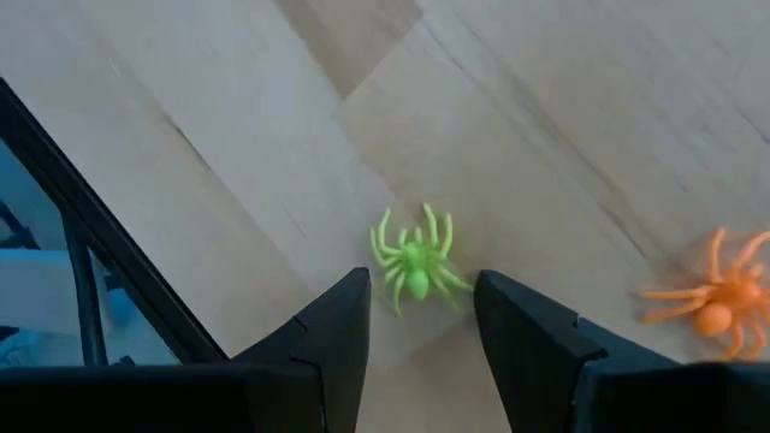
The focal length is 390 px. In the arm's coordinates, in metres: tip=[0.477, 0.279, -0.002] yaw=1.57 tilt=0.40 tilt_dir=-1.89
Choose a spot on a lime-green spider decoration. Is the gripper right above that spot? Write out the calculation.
Lime-green spider decoration: pixel (413, 262)
Where the gripper would land: (428, 282)
Gap right in the image ≈ -0.004 m
Gap up in the image ≈ 0.006 m
Image right, in the arm's axes = (cos(yaw), sin(yaw)) = (cos(1.57), sin(1.57)) = (0.001, 1.000)
Image up, in the arm's axes = (-sin(yaw), cos(yaw)) = (-1.000, 0.001)
Move = gap right · image right + gap up · image up = -0.004 · (0.001, 1.000) + 0.006 · (-1.000, 0.001) = (-0.006, -0.004) m
Goal = tip + move = (0.477, 0.279) + (-0.006, -0.004) = (0.471, 0.275) m
Length of the move = √((-0.006)² + (-0.004)²) = 0.007 m
Lined up (within 0.02 m)? 0.007 < 0.02, so yes
